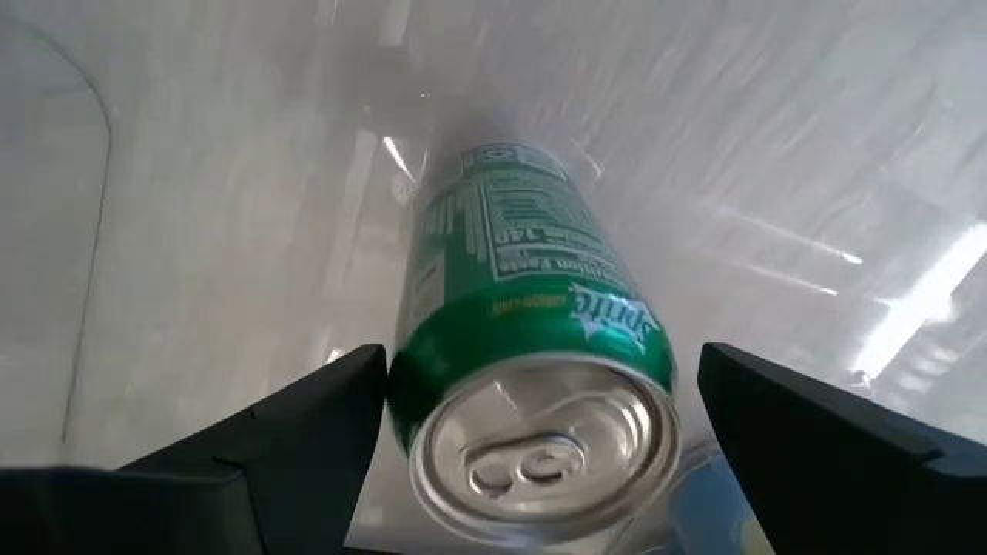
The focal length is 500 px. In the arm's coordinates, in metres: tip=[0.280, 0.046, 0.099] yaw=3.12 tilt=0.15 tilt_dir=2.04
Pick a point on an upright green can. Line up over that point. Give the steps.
Upright green can: at (531, 417)
Going straight down, the gripper lands at: (549, 363)
Gap right in the picture ≈ -0.006 m
Gap up in the picture ≈ 0.001 m
Picture right, in the arm's axes = (cos(yaw), sin(yaw)) = (cos(3.12), sin(3.12)) = (-1.000, 0.022)
Picture up, in the arm's axes = (-sin(yaw), cos(yaw)) = (-0.022, -1.000)
Move = gap right × picture right + gap up × picture up = -0.006 × (-1.000, 0.022) + 0.001 × (-0.022, -1.000) = (0.006, -0.001) m
Goal = tip + move = (0.280, 0.046) + (0.006, -0.001) = (0.286, 0.045) m
Distance to move = √(0.006² + (-0.001)²) = 0.006 m
Lined up before the move (within 0.02 m)? 0.006 < 0.02, so yes
